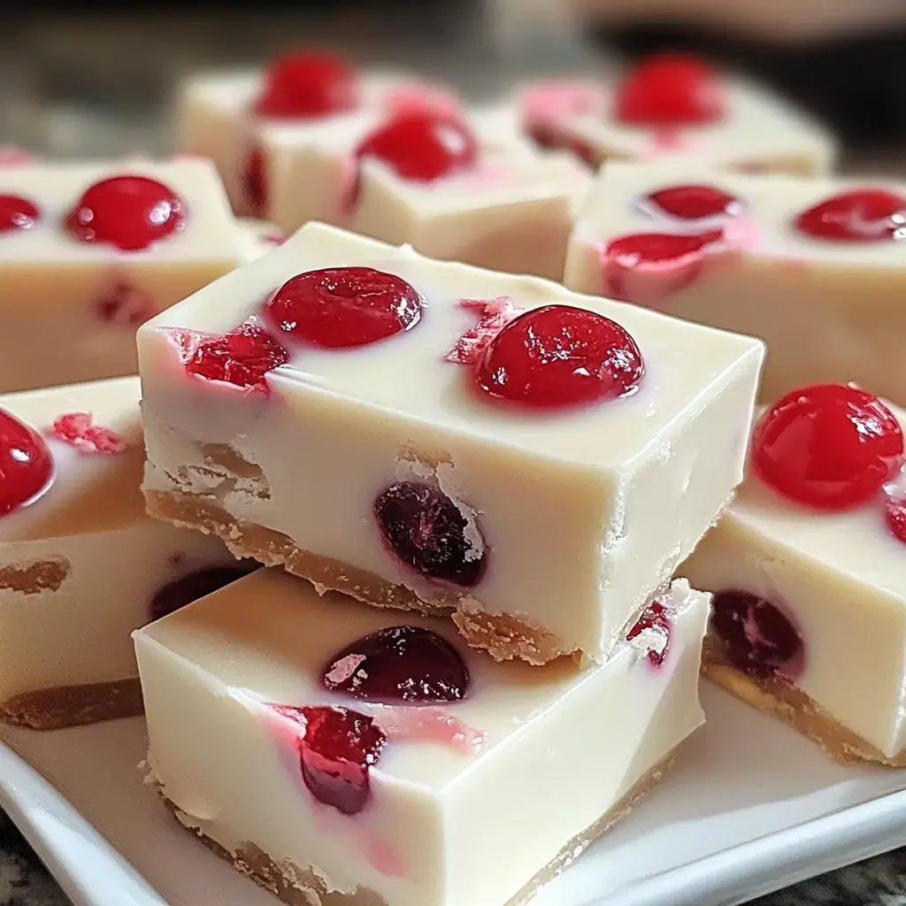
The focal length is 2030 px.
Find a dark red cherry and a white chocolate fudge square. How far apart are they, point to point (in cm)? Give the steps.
Dark red cherry: at (560, 360), depth ≈ 21.9 cm
White chocolate fudge square: at (443, 437), depth ≈ 21.6 cm
Gap across the image ≈ 1.5 cm
Depth gap = 21.9 − 21.6 = 0.3 cm
Straight-line distance = √(gap across the image² + depth gap²) = √(1.5² + 0.3²) = 1.5 cm
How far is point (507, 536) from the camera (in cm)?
21.8
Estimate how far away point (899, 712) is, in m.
0.234
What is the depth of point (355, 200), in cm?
32.1
